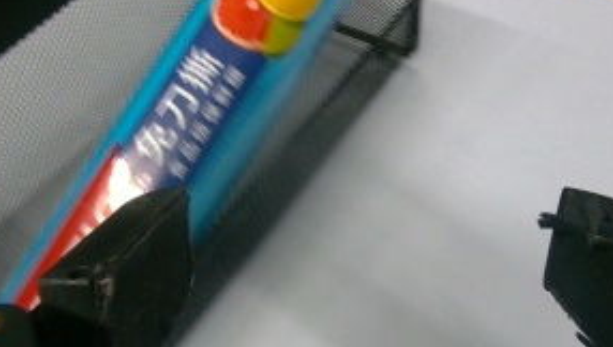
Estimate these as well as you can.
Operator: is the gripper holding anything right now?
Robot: No, the jaws are open with nothing gripped between them.
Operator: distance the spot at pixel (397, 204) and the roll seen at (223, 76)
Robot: about 12.5 cm
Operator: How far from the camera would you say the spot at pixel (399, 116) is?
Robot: about 29.9 cm
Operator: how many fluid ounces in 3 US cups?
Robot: There are 24 US fluid ounces in 3 US cups.
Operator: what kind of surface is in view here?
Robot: A plain, pale grey-white surface.
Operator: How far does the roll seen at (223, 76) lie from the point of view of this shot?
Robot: about 19.9 cm
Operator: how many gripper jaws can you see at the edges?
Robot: Two gripper jaws are visible, one on each side.
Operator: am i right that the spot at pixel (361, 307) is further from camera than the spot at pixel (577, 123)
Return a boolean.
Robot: false
